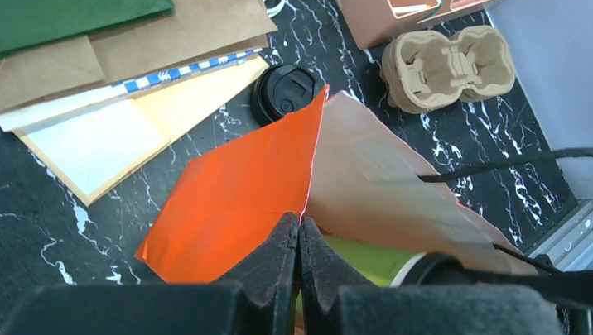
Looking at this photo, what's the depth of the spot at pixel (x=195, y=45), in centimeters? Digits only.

39.1

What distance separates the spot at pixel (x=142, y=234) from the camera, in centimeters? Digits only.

38.4

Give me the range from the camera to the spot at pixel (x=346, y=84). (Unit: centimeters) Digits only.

51.3

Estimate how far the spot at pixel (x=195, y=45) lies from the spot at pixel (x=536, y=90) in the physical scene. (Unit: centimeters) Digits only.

62.2

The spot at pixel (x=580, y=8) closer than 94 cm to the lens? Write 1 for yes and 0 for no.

1

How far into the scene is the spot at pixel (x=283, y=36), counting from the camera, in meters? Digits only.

0.488

